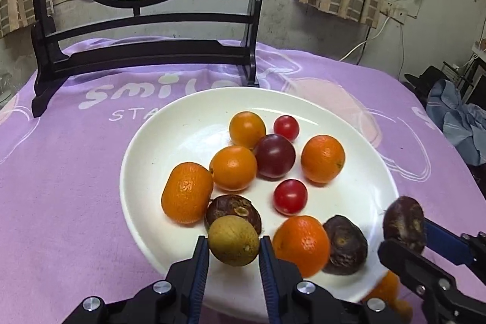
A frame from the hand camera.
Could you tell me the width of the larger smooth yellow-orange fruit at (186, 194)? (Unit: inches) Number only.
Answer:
1.3
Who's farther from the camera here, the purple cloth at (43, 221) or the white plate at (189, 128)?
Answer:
white plate
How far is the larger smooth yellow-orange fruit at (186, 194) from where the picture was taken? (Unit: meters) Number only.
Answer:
0.155
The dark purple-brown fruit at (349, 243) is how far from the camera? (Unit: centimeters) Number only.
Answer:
15.6
